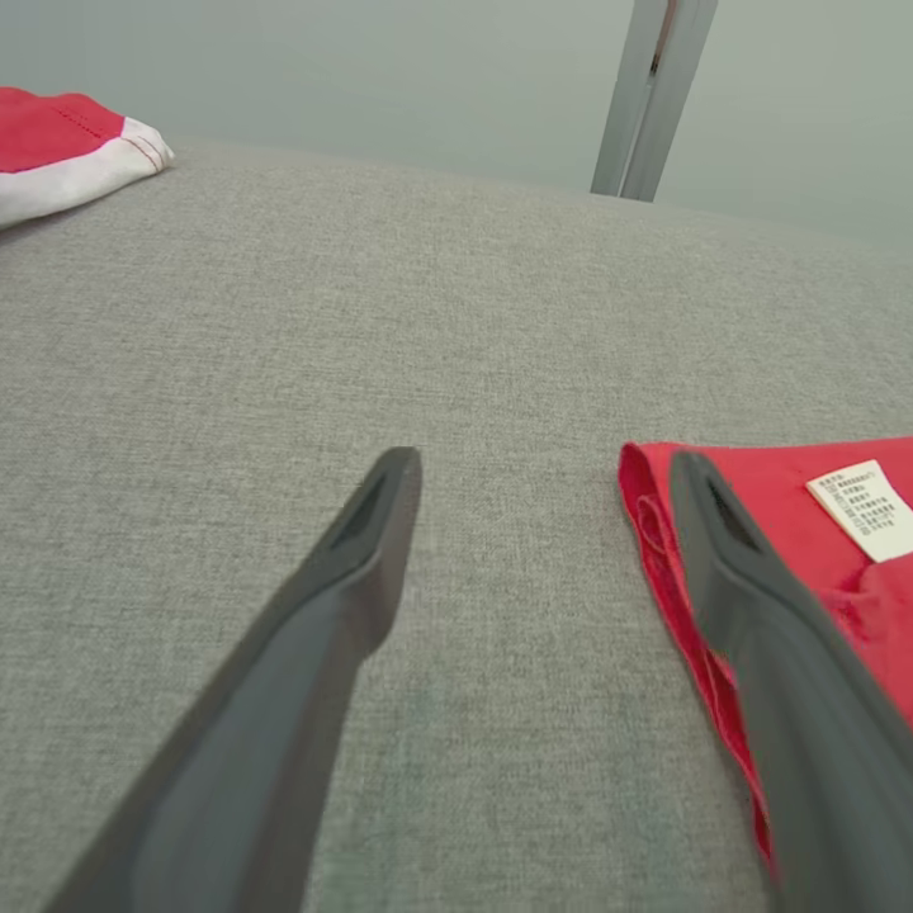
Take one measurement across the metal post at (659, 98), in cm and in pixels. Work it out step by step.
Real size ≈ 7.3 cm
Edges: (616, 87), (683, 104)
Size in pixels = √((683 − 616)² + (104 − 87)²) = 69 px
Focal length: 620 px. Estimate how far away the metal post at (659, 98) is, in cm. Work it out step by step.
Depth = focal length × real size / size in pixels = 620 × 7.3 / 69 = 65.6 cm
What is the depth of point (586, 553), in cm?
17.4
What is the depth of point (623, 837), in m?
0.130
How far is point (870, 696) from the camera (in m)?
0.064
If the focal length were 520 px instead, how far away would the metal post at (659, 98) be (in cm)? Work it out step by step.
Depth = focal length × real size / size in pixels = 520 × 7.3 / 69 = 55.0 cm
